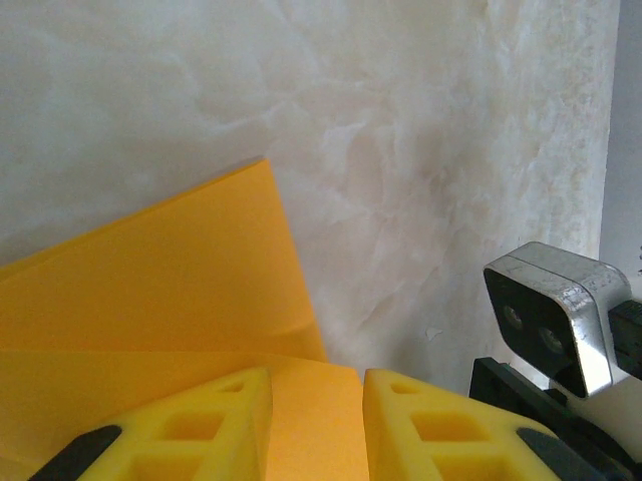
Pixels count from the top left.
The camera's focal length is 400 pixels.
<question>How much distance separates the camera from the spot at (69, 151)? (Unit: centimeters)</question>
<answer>Roughly 6.9cm.</answer>
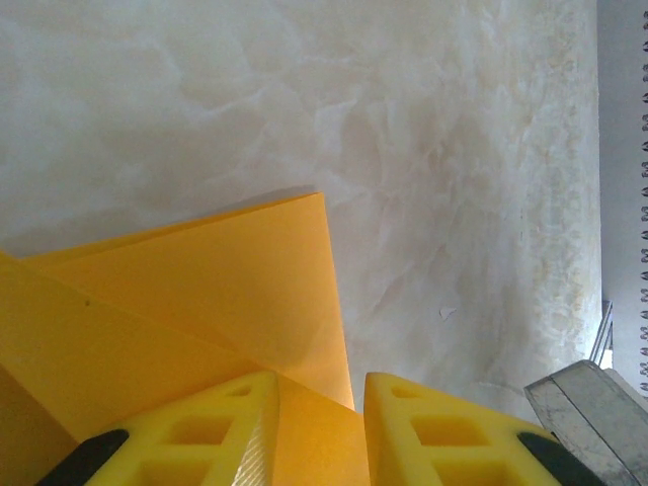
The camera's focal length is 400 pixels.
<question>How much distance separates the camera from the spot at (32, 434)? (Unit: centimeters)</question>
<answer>Roughly 6.1cm.</answer>
